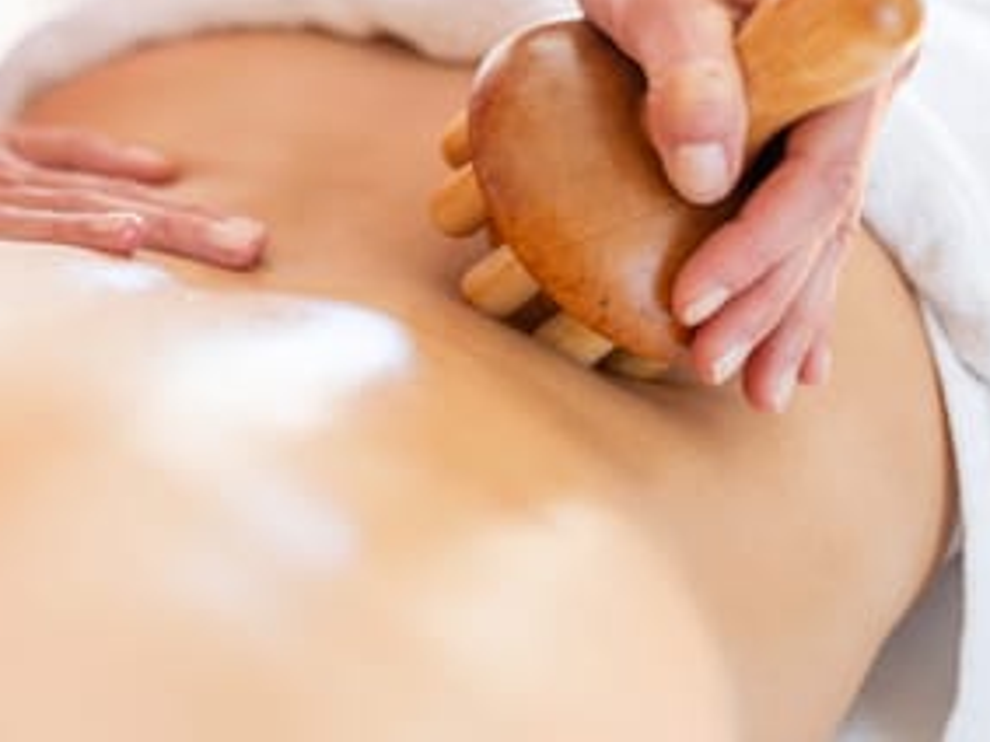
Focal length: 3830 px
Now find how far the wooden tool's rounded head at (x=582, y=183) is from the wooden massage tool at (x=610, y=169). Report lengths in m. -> 0.010 m.
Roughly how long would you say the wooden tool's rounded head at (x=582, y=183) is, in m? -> 0.093 m.
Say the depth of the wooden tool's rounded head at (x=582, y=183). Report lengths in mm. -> 996 mm.
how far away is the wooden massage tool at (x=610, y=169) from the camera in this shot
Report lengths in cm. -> 100.1 cm.
